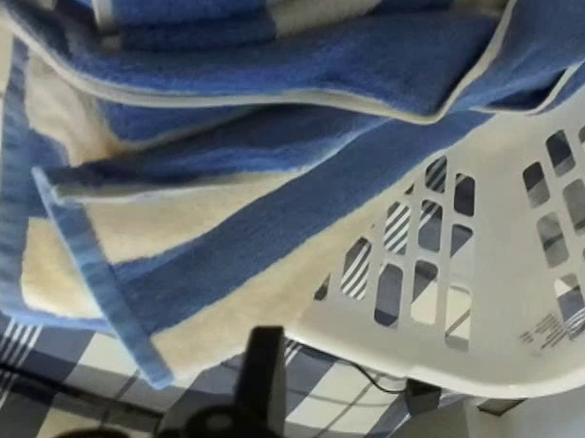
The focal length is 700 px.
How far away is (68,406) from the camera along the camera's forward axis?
96.8cm

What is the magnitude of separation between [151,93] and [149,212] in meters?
0.084

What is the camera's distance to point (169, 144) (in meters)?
0.361

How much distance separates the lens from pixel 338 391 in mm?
1044

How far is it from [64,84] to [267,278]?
19.3 cm

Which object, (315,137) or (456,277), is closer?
(315,137)

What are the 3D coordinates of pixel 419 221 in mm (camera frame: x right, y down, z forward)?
(121, 2, 661)

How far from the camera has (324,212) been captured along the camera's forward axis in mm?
479

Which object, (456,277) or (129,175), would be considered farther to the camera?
(456,277)

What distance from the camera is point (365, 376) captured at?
1.013 m

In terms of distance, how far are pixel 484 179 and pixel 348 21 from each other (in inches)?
14.64

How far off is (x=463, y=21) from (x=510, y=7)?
3.7cm

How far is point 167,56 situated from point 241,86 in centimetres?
3.6

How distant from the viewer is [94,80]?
32.5 centimetres

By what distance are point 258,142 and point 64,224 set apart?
11.2cm

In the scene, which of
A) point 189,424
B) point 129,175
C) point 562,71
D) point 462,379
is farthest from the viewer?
point 462,379

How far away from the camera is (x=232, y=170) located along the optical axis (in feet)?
1.227

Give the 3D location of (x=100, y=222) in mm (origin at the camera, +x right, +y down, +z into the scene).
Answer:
(-103, 2, 389)

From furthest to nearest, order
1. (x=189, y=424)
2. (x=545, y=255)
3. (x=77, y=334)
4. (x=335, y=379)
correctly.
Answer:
(x=335, y=379), (x=77, y=334), (x=545, y=255), (x=189, y=424)

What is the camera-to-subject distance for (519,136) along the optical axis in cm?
67.1

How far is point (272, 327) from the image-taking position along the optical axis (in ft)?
0.498

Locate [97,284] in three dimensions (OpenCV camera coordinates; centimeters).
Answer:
(-11.3, 3.9, 41.7)

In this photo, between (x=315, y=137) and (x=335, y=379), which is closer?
(x=315, y=137)
